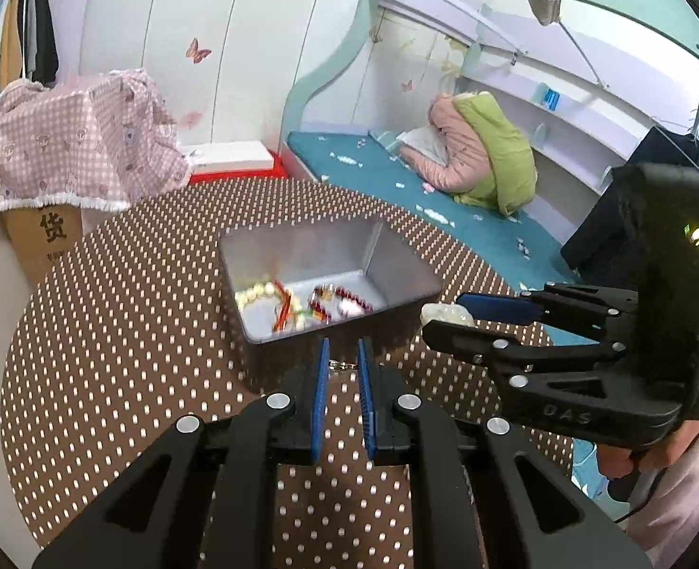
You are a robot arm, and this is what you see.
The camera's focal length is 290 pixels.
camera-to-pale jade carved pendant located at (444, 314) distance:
16.7 centimeters
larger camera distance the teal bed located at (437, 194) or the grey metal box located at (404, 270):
the teal bed
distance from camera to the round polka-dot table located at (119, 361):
16.4 centimeters
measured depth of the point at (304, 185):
41.0 centimeters
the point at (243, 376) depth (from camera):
18.9 centimeters
